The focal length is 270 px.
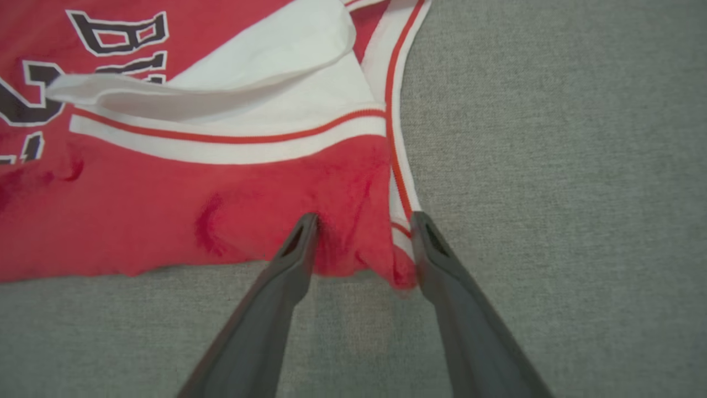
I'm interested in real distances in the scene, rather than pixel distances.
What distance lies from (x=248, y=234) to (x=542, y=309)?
0.431 feet

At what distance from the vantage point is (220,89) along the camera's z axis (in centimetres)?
12.5

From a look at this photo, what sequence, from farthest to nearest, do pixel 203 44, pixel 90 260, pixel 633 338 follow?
pixel 203 44 → pixel 90 260 → pixel 633 338

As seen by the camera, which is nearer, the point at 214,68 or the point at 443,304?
the point at 443,304

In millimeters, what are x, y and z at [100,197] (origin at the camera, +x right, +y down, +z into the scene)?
(-127, 0, 133)

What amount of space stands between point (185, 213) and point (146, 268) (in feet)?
0.114

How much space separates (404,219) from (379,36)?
10.0cm

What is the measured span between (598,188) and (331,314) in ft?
0.440

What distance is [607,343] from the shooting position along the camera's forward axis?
0.109 metres

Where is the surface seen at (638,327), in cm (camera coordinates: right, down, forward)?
(12.1, 5.5, 10.8)

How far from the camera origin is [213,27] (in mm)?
154

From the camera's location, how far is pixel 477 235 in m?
0.121

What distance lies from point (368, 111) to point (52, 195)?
0.574 feet

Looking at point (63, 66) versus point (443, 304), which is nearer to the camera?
point (443, 304)

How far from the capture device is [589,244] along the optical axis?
0.116 meters

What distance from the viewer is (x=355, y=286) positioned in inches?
4.82

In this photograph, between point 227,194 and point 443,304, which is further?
point 227,194

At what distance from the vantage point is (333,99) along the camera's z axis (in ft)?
0.409

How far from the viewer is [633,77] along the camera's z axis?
131 millimetres

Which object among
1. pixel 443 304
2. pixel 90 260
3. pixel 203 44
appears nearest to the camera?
pixel 443 304

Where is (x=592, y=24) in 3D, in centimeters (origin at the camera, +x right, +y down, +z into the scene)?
(13.1, -9.4, 14.1)

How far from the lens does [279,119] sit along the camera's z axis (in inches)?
5.07

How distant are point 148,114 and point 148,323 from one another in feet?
0.336
